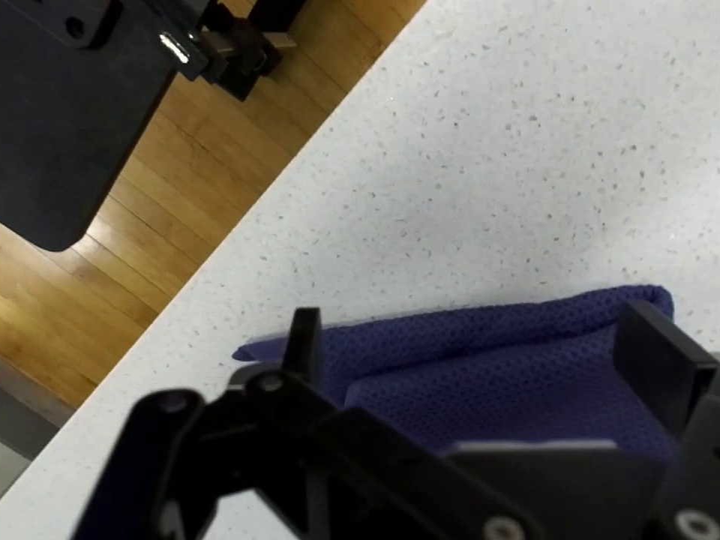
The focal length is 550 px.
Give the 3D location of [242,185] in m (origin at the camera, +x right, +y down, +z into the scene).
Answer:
(-0.260, -0.188, 1.215)

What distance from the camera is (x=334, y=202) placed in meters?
0.291

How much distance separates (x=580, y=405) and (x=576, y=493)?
0.232m

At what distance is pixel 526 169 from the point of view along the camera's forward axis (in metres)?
0.275

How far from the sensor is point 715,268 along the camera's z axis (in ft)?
0.946

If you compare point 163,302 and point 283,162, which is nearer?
point 283,162

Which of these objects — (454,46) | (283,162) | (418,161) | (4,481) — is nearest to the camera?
(454,46)

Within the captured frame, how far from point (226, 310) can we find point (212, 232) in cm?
99.0

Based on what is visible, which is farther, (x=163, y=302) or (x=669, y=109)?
(x=163, y=302)

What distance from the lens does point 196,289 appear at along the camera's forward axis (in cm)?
32.0

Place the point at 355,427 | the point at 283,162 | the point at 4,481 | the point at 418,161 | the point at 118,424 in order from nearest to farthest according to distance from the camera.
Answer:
1. the point at 355,427
2. the point at 418,161
3. the point at 118,424
4. the point at 283,162
5. the point at 4,481

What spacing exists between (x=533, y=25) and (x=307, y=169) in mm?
127

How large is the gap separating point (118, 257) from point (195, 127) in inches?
15.18

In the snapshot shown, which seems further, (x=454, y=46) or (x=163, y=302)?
(x=163, y=302)

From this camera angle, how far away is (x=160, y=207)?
125.2 centimetres

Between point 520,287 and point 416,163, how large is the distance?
0.298 ft

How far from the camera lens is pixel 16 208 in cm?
39.4

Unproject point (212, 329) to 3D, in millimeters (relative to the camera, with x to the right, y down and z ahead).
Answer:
(-88, 36, 330)

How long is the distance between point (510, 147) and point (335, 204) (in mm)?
94

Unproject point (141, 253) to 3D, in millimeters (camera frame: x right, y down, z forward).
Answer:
(-520, -39, 1308)

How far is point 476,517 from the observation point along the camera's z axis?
0.233 feet

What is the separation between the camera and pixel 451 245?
295 mm

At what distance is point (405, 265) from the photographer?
30.3cm
